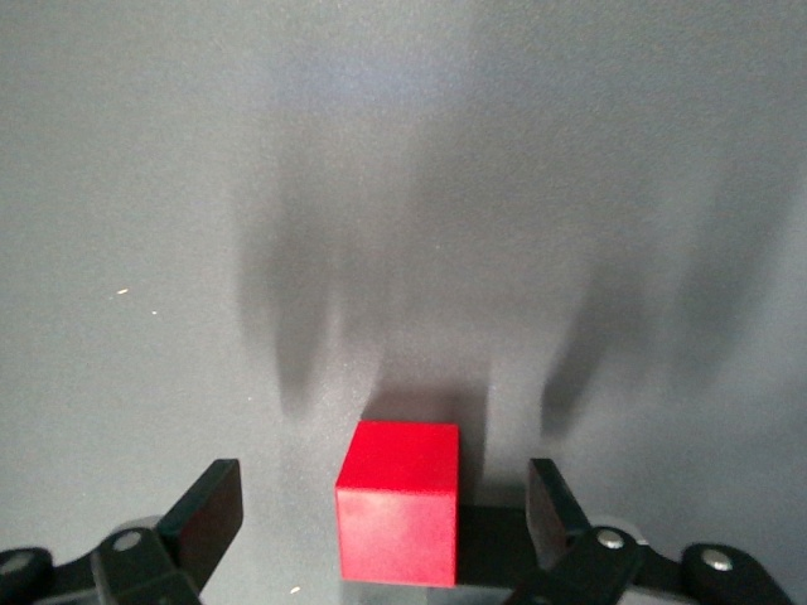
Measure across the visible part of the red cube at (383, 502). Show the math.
Actual span ≈ 3.3 cm
Endpoints: (335, 501), (457, 505)
Apparent span = √((457 − 335)² + (505 − 501)²) = 122 px
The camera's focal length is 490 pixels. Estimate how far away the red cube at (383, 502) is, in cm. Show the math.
Depth = focal length × actual span ÷ apparent span = 490 × 3.3 ÷ 122 = 13.3 cm
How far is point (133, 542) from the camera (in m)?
0.105
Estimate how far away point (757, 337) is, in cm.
14.3
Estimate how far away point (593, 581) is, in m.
0.090
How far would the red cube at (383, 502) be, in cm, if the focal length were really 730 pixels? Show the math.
Depth = focal length × actual span ÷ apparent span = 730 × 3.3 ÷ 122 = 19.7 cm
